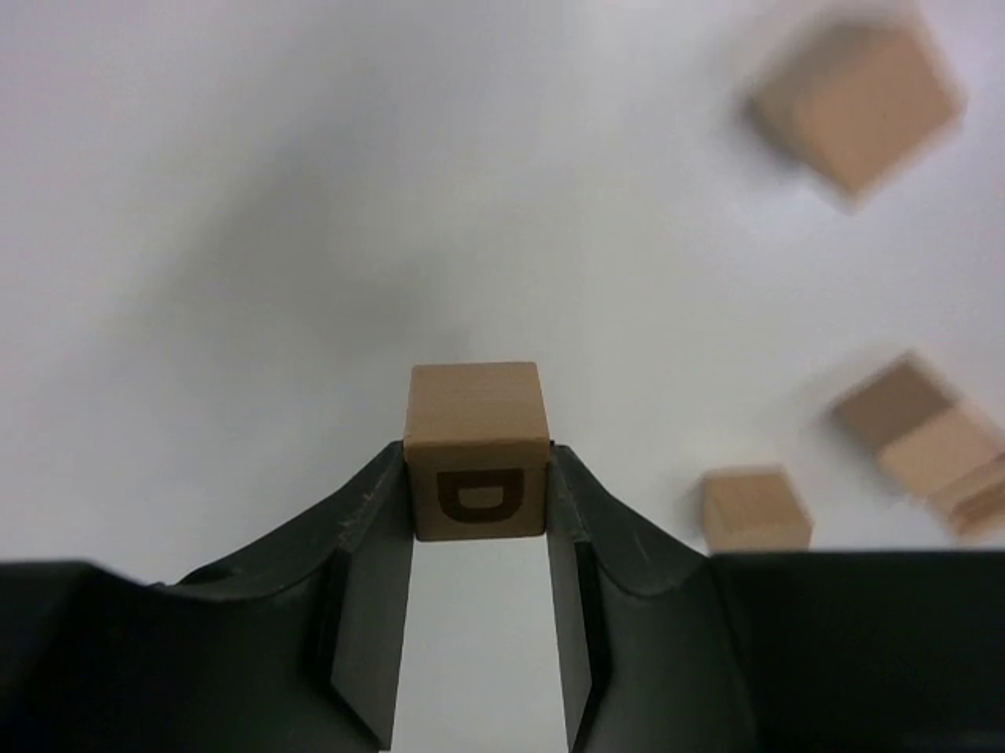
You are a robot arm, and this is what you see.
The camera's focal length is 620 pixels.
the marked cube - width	30 mm
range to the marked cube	135 mm
